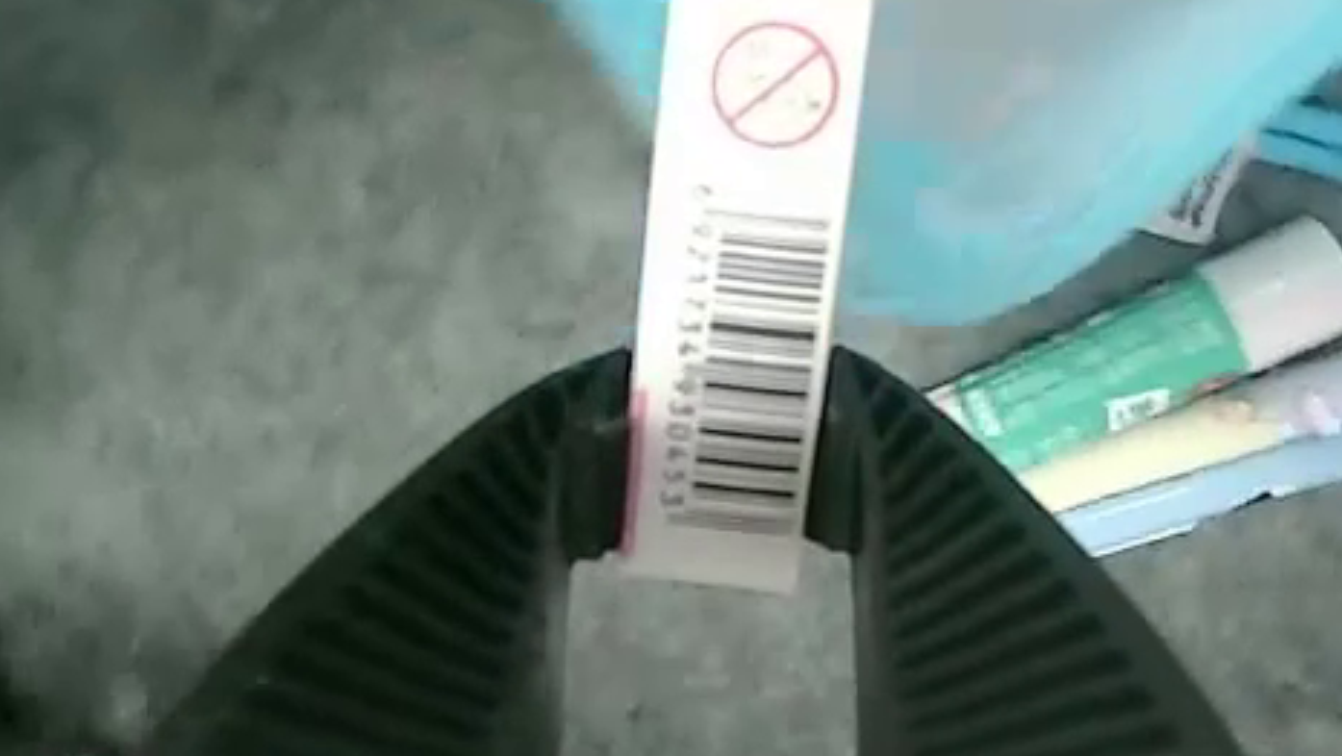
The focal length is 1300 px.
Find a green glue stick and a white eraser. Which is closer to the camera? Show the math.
Green glue stick: pixel (1152, 353), depth ≈ 22.5 cm
White eraser: pixel (743, 275), depth ≈ 11.6 cm
Depths: 11.6 < 22.5
Closer: white eraser
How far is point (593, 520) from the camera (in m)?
0.114
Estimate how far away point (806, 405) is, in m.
0.120
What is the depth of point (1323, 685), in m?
0.266
